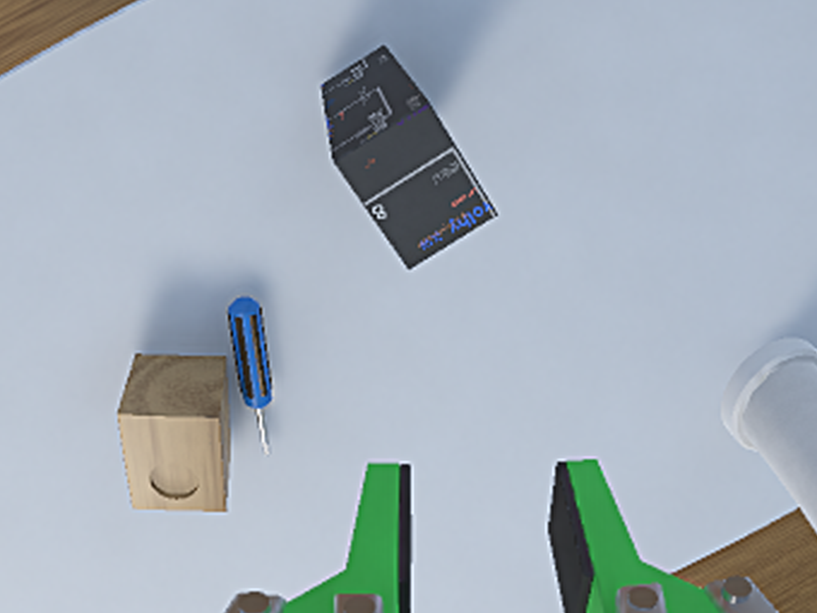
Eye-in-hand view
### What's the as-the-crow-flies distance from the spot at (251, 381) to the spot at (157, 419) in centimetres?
6.4 centimeters

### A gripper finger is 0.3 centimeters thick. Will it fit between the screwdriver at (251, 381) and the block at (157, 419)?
Yes

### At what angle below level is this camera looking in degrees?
61°

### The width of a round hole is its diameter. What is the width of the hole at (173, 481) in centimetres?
2.8 centimeters

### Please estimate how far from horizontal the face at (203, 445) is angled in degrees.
0°

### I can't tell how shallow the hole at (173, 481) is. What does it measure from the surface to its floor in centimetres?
0.4 centimeters

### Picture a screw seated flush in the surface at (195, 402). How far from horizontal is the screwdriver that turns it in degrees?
0°

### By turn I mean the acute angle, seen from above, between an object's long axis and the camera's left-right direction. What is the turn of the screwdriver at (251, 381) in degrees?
88°

